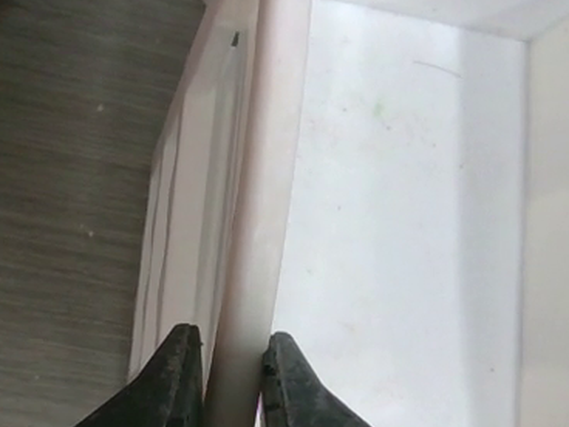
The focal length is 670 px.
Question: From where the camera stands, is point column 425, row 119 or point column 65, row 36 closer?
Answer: point column 425, row 119

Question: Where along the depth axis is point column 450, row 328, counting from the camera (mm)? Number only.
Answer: 189

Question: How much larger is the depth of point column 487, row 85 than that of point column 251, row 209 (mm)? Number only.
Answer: 91

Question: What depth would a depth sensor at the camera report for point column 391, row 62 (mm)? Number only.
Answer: 206

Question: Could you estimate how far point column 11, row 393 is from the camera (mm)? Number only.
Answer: 339

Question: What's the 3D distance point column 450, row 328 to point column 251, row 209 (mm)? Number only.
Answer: 91

